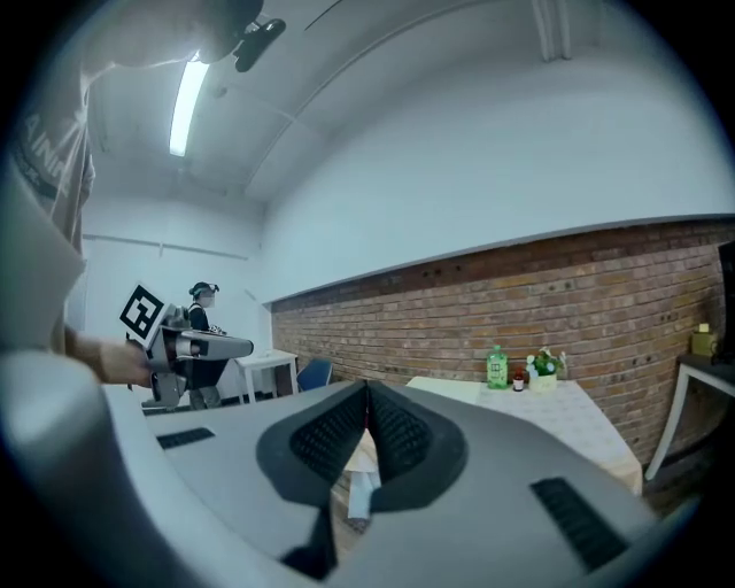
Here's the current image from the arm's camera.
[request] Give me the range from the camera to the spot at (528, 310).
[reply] 649 millimetres
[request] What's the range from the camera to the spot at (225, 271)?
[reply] 2085 millimetres
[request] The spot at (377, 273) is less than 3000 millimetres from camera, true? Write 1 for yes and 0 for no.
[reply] 1
